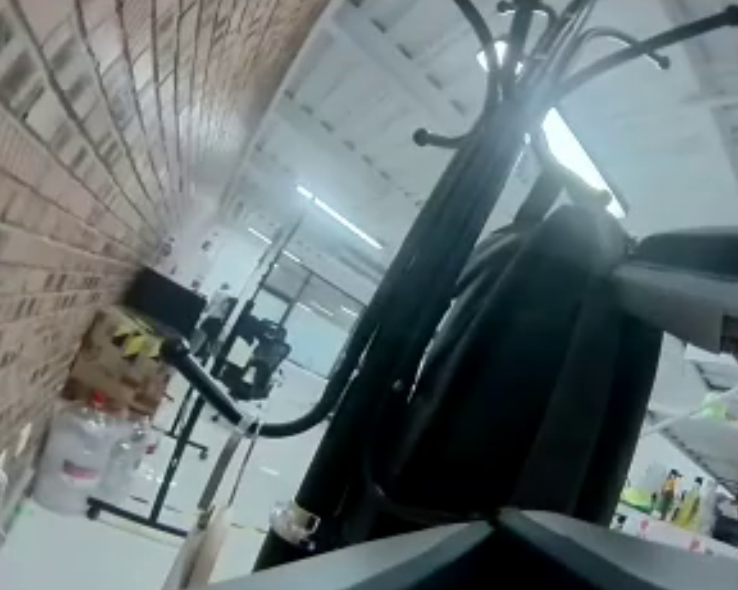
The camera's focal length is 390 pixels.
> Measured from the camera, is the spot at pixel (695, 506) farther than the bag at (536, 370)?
Yes
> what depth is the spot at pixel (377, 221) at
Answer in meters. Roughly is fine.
3.98
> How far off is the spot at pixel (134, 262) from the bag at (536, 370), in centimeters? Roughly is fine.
197
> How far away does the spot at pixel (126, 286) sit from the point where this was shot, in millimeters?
1955
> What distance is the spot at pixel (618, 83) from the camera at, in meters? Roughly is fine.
1.47
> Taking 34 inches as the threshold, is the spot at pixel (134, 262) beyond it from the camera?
Yes
